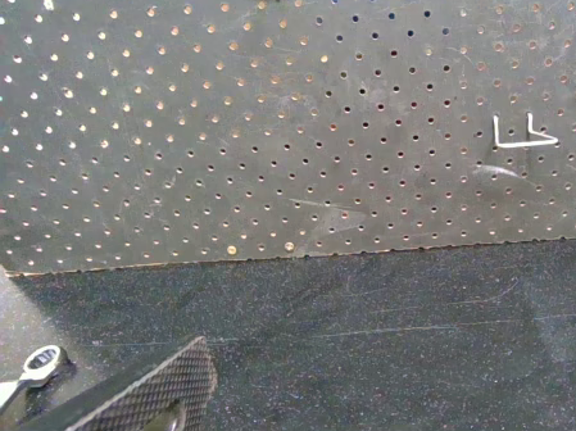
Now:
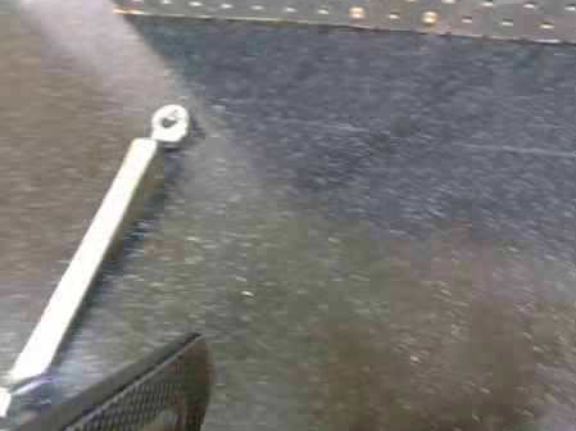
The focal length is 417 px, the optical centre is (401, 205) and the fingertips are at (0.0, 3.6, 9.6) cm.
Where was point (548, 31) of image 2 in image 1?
[380, 244]
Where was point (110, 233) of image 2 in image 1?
out of view
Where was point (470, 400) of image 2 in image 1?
out of view
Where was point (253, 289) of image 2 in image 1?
out of view
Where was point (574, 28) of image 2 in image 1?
[397, 240]
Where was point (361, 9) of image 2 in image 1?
[234, 247]
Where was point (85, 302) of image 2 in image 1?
out of view
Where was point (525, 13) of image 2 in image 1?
[359, 234]
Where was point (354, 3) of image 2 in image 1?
[229, 243]
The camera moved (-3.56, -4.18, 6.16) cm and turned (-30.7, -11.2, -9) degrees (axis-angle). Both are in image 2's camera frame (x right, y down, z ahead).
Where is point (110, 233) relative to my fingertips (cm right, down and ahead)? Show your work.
In image 1: out of view, so can't triangulate
Depth ≈ 22.6 cm
Right of the camera = (x − centre x) × depth / focal length = (110 − 401) × 22.6 / 417 = -15.8 cm
Down from the camera = (y − centre y) × depth / focal length = (233 − 205) × 22.6 / 417 = 1.5 cm
Offset = (right, down, depth) − fingertips = (-15.8, 1.5, 22.6) − (0.0, 3.6, 9.6) = (-15.8, -2.1, 13.0) cm
If I closed now, would that point be between the fingertips? no
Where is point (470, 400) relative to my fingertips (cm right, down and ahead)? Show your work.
In image 1: out of view, so can't triangulate
Depth ≈ 17.7 cm
Right of the camera = (x − centre x) × depth / focal length = (470 − 401) × 17.7 / 417 = 2.9 cm
Down from the camera = (y − centre y) × depth / focal length = (400 − 205) × 17.7 / 417 = 8.3 cm
Offset = (right, down, depth) − fingertips = (2.9, 8.3, 17.7) − (0.0, 3.6, 9.6) = (2.9, 4.7, 8.1) cm
If I closed now, would that point be between the fingertips? no
